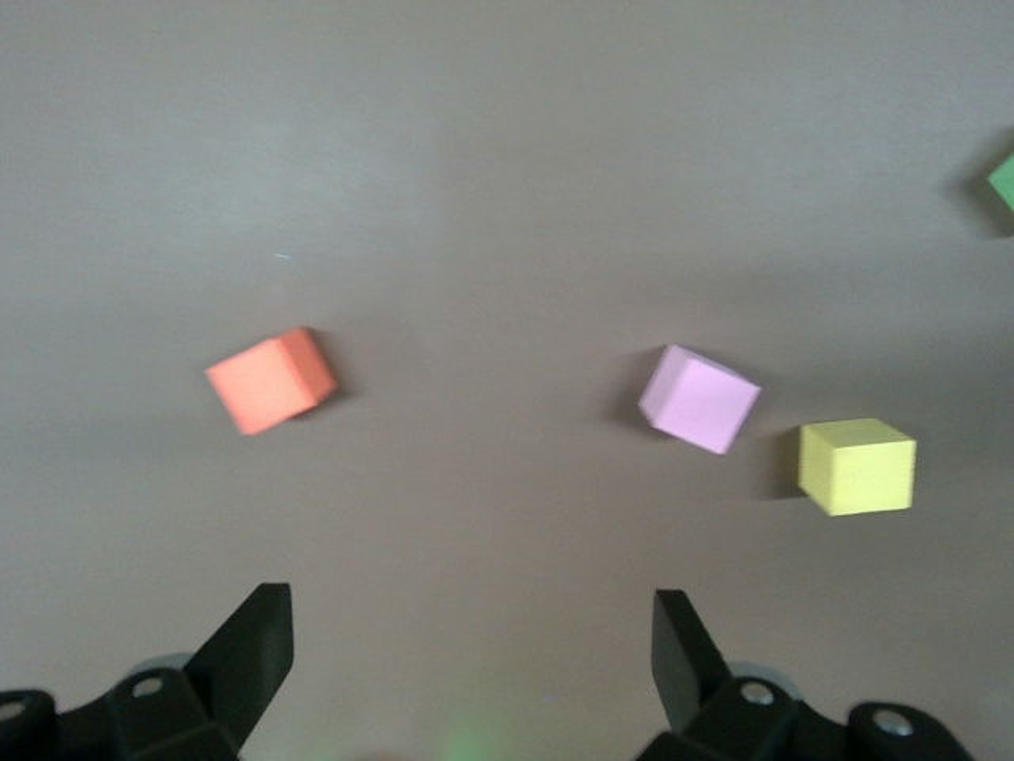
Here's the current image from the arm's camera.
**A point one quarter of the way from the yellow block at (857,463) toward the cube at (694,400) lies on which side of the yellow block at (857,463), right or left?**
left

**If the yellow block at (857,463) were spun around to face directly toward the cube at (694,400), which side of the picture would it be facing, left or right?**
left

